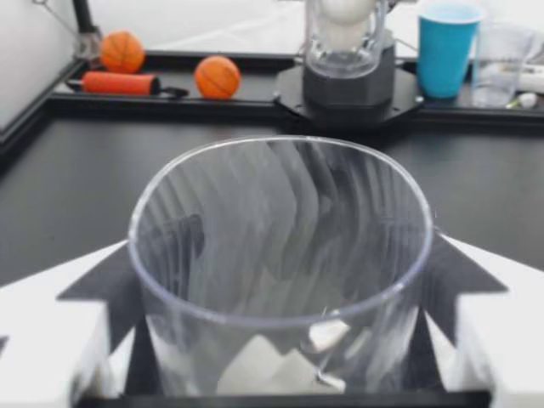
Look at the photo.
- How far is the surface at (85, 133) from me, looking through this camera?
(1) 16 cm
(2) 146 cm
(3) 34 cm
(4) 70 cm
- (4) 70 cm
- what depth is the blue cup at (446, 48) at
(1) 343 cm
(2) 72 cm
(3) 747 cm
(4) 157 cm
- (2) 72 cm
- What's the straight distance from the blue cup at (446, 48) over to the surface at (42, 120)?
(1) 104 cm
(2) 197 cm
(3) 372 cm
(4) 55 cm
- (4) 55 cm
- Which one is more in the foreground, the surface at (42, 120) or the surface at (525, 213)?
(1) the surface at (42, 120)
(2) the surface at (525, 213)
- (2) the surface at (525, 213)
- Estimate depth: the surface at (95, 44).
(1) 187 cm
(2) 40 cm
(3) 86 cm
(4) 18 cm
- (3) 86 cm
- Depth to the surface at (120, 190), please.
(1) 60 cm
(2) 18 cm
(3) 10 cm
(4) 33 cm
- (1) 60 cm
